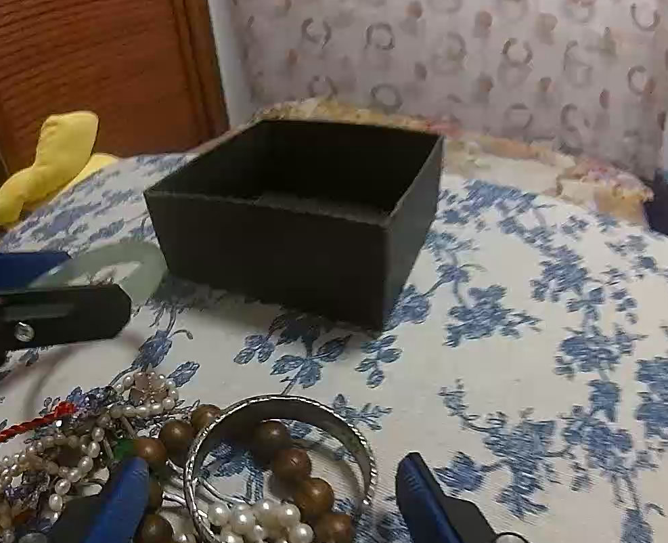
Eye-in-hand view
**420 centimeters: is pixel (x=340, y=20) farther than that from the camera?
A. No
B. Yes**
A

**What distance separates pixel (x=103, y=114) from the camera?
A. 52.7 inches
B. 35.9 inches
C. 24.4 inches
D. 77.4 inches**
B

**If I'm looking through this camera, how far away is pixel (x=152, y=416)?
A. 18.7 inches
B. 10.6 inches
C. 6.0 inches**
C

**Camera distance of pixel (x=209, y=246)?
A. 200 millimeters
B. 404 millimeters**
A

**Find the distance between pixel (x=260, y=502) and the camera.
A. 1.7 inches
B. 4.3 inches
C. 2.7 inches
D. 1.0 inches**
B

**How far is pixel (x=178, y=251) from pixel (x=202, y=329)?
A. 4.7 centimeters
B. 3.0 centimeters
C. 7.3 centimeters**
A

